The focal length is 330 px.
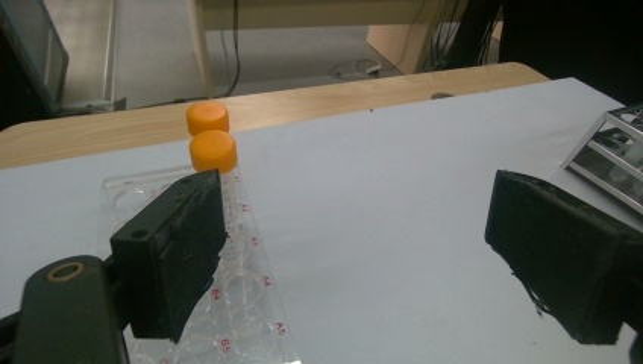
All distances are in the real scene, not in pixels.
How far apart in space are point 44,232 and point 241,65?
1.779 meters

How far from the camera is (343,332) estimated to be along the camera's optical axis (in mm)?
215

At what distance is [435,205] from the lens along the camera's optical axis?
30.6 cm

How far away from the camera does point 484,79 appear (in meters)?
0.554

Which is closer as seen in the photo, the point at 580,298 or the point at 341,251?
the point at 580,298

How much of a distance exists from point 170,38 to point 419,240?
2231 millimetres

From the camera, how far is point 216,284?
15.7 centimetres

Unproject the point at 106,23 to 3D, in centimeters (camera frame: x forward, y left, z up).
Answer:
(208.5, 137.0, 101.4)

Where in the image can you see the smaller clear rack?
(234, 296)

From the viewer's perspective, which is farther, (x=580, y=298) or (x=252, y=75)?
(x=252, y=75)

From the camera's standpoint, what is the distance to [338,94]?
0.468 meters

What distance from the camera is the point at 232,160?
152mm

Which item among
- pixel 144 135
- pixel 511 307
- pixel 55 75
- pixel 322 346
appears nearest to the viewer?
pixel 322 346

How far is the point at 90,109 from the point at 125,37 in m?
0.796

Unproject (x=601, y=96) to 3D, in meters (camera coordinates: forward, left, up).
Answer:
(0.511, -0.438, 0.134)

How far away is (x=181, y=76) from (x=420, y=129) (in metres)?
1.647

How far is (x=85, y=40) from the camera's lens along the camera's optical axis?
74.67 inches

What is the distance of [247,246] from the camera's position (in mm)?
173
